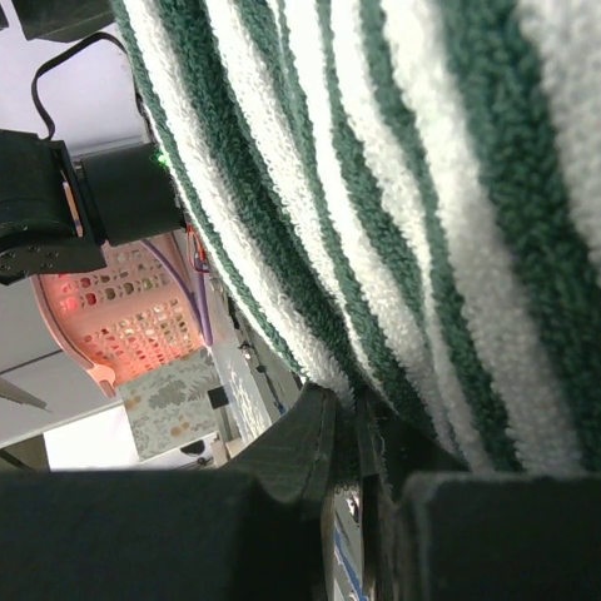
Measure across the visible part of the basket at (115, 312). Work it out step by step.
True size ≈ 16.3 cm
Opposite edges: (59, 345), (173, 280)
Size in pixels = √((173 - 59)² + (345 - 280)²) = 131 px
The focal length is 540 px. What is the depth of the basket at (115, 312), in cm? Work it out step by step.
Distance = focal length × true size / size in pixels = 540 × 16.3 / 131 = 67.2 cm
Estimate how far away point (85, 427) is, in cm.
212.0
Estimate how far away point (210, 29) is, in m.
0.103
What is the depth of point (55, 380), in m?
2.115
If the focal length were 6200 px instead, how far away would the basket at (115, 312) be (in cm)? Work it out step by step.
Distance = focal length × true size / size in pixels = 6200 × 16.3 / 131 = 771.5 cm
